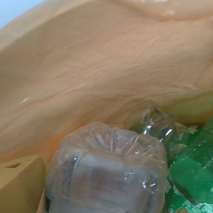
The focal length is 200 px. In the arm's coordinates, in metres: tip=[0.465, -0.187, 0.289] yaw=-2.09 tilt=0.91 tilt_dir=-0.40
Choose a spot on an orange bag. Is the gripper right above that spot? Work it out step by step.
Orange bag: pixel (119, 55)
Going straight down, the gripper lands at: (128, 161)
Gap right in the picture: about -0.008 m
Gap up in the picture: about 0.068 m
Picture right, in the arm's axes = (cos(yaw), sin(yaw)) = (cos(-2.09), sin(-2.09)) = (-0.496, -0.868)
Picture up, in the arm's axes = (-sin(yaw), cos(yaw)) = (0.868, -0.496)
Move = gap right * picture right + gap up * picture up = -0.008 * (-0.496, -0.868) + 0.068 * (0.868, -0.496) = (0.063, -0.027) m
Target = tip + move = (0.465, -0.187) + (0.063, -0.027) = (0.528, -0.214) m
Length of the move = sqrt(0.063^2 + (-0.027)^2) = 0.069 m
Lined up (within 0.02 m)? 0.069 >= 0.02, so no
